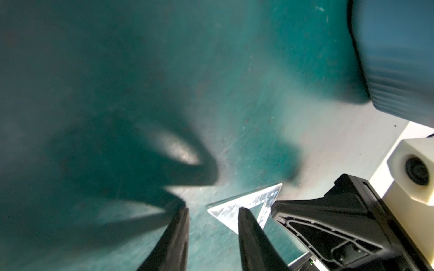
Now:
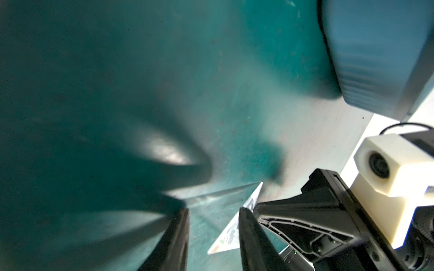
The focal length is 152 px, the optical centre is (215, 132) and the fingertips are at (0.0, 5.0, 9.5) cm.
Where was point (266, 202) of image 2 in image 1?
[285, 200]
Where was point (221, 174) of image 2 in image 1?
[243, 169]
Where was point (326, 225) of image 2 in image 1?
[351, 232]
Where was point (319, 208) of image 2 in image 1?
[343, 213]
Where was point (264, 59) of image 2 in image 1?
[291, 62]
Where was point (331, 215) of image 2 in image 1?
[358, 221]
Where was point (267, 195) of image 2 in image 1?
[284, 196]
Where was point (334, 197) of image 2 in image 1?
[361, 205]
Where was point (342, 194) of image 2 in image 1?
[372, 203]
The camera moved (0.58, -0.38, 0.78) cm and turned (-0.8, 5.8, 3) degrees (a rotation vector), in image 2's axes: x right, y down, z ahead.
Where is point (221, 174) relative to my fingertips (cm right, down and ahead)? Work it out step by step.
Same point in image 1: (243, 169)
Lens distortion: small
Corrected for the turn = (243, 169) rotated by (0.8, -5.8, -3) degrees = (229, 165)
Shift in y = 165 - 174 = -9 px, too small to triangulate
Estimated depth ~ 10.4 cm
Right of the camera ~ 0.4 cm
Down from the camera ~ 2.7 cm
From the fingertips = (right, down, depth) - fingertips = (0.4, 2.7, 10.4) - (0.0, 5.0, 9.5) = (0.4, -2.3, 0.9) cm
If I closed now, would that point be between the fingertips? no
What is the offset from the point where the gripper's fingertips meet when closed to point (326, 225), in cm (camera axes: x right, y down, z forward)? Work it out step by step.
Same point in image 1: (351, 232)
Lens distortion: small
Corrected for the turn = (351, 232) rotated by (0.8, -5.8, -3) degrees = (329, 215)
Shift in y = 215 - 225 = -10 px
Pixels from centre = 215 - 132 = 83 px
Depth = (focal length * move down - pixels from centre * move ahead) / shift = (152 * (-0.38) - 83 * 0.78) / (-10) = (-57.76 - 64.74) / (-10) = -122.5 / (-10) = 12.2 cm
Right of the camera ~ 9.0 cm
Down from the camera ~ 7.1 cm
From the fingertips = (right, down, depth) - fingertips = (9.0, 7.1, 12.2) - (0.0, 5.0, 9.5) = (9.0, 2.1, 2.7) cm
If I closed now, would that point be between the fingertips? no
